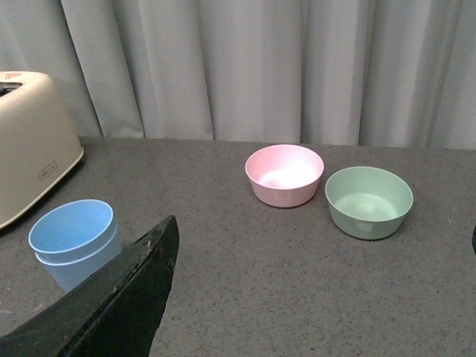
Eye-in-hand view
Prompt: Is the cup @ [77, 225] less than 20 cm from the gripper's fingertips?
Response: No

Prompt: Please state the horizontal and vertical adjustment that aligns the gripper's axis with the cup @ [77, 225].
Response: Left 24.3 cm, down 20.4 cm

